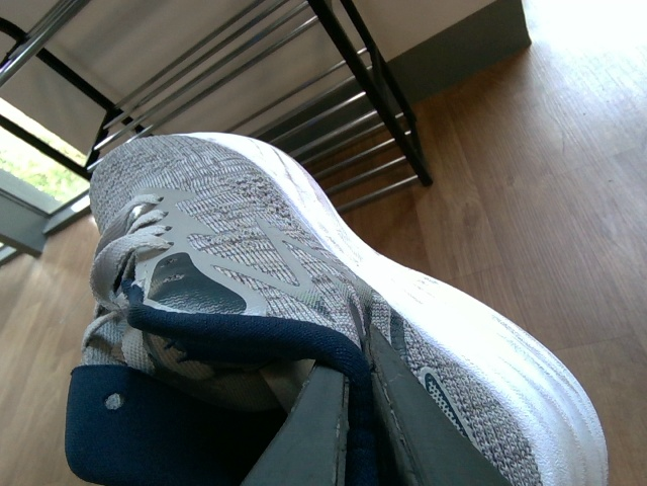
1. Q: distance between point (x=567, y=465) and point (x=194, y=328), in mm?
about 98 millimeters
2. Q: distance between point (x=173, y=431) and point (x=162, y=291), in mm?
about 48 millimeters
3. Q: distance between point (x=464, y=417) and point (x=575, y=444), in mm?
about 38 millimeters
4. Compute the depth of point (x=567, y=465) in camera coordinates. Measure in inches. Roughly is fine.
about 4 inches
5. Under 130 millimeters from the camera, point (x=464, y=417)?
yes
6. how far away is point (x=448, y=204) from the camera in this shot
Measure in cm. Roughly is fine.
about 67 centimeters
